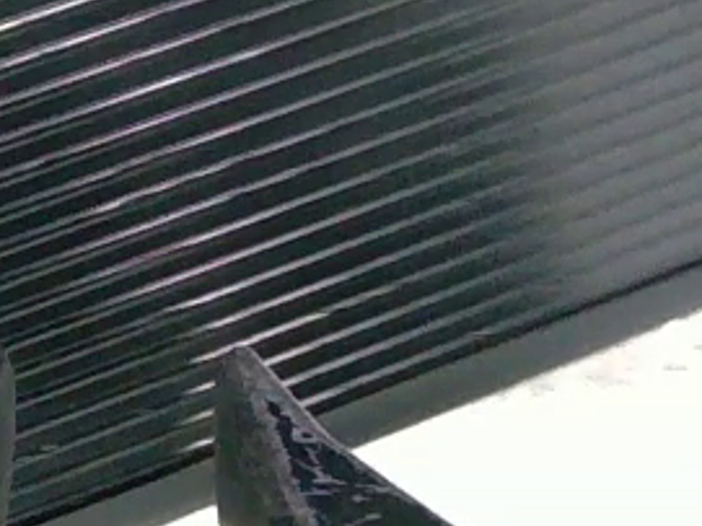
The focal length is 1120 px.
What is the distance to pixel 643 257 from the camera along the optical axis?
0.884ft

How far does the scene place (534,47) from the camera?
0.763ft

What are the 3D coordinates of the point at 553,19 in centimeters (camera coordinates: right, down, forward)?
(3.9, -4.9, 23.1)

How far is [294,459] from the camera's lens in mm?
100

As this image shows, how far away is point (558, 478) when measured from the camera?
31.4cm

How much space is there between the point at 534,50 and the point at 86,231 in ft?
0.318

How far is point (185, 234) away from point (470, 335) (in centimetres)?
7.4

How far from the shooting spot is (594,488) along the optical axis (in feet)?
1.054

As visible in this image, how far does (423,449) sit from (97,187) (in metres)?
0.123

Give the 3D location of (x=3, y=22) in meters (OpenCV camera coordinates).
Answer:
(-0.060, -0.042, 0.186)

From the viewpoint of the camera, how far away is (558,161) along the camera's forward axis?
247mm

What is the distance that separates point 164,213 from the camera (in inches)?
8.43

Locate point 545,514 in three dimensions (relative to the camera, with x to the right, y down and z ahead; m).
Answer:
(0.051, 0.068, 0.318)

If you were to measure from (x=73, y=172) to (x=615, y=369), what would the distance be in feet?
0.533

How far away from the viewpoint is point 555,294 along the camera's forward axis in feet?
0.864

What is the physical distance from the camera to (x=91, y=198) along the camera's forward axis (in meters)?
0.207
